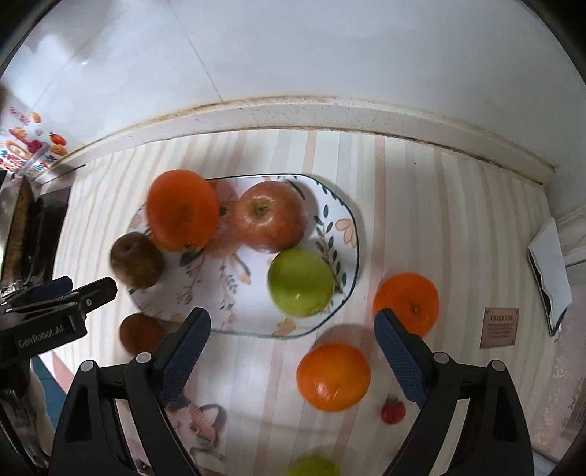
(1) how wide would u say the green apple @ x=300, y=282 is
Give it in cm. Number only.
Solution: 5.6
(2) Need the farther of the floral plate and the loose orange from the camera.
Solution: floral plate
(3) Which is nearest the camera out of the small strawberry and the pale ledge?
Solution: small strawberry
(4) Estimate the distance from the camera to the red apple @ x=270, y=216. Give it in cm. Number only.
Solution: 17.2
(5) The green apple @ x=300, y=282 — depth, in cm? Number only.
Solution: 16.7
